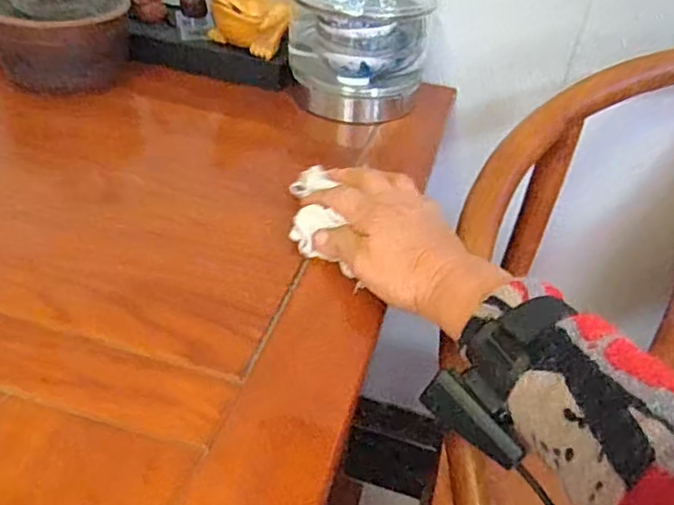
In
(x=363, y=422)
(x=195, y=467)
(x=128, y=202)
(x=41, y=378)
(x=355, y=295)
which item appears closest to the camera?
(x=195, y=467)

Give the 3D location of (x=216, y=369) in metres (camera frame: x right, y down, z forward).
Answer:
(-0.073, 0.070, 0.369)

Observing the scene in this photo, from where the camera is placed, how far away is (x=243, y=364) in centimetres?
37.3

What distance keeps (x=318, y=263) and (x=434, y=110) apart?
0.35m

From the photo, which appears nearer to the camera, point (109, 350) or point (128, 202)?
point (109, 350)

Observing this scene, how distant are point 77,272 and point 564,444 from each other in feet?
1.08

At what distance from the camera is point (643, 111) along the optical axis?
75.2 centimetres

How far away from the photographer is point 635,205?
2.719 feet

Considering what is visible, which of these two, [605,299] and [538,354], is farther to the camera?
[605,299]

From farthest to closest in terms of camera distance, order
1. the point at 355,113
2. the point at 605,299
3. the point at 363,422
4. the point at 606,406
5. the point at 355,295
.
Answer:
the point at 363,422
the point at 605,299
the point at 355,113
the point at 355,295
the point at 606,406

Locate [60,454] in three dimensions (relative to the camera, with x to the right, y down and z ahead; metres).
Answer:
(-0.143, 0.105, 0.318)

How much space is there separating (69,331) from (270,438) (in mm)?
151

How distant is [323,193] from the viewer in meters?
0.47

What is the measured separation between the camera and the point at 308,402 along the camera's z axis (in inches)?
13.93

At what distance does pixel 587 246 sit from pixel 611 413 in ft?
2.10

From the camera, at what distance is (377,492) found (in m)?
1.00

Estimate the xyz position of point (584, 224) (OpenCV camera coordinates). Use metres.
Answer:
(0.355, -0.040, 0.867)

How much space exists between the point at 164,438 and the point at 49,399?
0.07 metres

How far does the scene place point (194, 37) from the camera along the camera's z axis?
70.3cm

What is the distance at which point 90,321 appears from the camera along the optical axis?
0.39 meters

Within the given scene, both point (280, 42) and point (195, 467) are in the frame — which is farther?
point (280, 42)

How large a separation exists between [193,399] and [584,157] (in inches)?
26.31

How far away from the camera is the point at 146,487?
0.31m
